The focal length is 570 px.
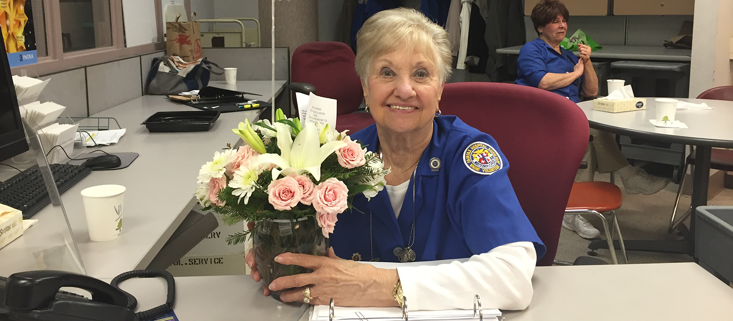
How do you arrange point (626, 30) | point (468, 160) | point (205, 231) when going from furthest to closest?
point (626, 30), point (205, 231), point (468, 160)

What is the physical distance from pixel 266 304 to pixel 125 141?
4.96 ft

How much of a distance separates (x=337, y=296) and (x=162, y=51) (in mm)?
3452

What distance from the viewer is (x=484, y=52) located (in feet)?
19.0

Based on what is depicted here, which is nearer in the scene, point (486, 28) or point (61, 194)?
point (61, 194)

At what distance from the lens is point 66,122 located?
188 centimetres

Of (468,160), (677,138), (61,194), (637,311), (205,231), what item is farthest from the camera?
(677,138)

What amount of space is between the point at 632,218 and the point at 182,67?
2968 millimetres

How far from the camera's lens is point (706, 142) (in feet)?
7.32

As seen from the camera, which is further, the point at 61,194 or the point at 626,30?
the point at 626,30

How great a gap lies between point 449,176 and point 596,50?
4.20m

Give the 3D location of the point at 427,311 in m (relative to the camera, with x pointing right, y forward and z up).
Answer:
(0.10, 0.94, -0.25)

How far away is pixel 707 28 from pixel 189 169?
3.74 meters

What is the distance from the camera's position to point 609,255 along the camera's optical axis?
299 cm

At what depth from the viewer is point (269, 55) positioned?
4320mm

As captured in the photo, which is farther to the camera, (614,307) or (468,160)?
(468,160)

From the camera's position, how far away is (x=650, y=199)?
3.90 m

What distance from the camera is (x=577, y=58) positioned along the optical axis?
391 cm

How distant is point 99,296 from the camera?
2.68 ft

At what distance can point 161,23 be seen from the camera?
4.04m

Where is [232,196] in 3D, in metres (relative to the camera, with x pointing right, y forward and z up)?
(-0.21, 0.88, -0.06)

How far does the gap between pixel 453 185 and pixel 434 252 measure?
6.5 inches

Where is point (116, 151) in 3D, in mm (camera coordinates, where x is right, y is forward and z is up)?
(-897, 2035, 34)
